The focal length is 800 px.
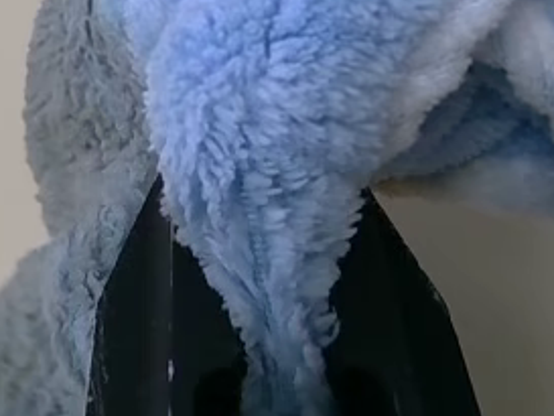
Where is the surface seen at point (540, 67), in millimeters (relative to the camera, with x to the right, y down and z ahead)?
(31, -17, 97)

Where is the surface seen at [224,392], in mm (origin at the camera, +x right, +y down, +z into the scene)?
(-5, 18, 82)

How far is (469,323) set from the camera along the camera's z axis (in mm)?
173

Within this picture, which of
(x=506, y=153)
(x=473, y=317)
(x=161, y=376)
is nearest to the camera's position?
(x=161, y=376)

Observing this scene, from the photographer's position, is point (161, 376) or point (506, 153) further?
point (506, 153)

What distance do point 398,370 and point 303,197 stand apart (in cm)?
1.9

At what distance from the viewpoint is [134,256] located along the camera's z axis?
92mm

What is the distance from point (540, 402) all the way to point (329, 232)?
0.10 metres

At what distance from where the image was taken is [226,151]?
81 millimetres

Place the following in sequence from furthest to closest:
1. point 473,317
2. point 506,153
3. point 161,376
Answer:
point 473,317 → point 506,153 → point 161,376

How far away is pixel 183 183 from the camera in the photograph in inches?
3.30

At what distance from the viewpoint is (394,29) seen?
3.14 inches

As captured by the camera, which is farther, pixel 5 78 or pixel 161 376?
pixel 5 78

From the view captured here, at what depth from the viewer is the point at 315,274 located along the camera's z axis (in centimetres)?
8.5

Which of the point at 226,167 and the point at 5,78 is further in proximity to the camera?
the point at 5,78

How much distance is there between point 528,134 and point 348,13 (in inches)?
1.79

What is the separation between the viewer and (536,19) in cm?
9.5

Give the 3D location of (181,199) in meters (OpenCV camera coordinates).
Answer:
(-0.010, -0.001, 0.085)

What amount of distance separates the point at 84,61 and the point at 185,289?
0.05 meters

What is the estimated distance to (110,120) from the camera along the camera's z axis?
117 mm

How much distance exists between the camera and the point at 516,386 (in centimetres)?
16.9

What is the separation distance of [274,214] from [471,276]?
4.03 inches
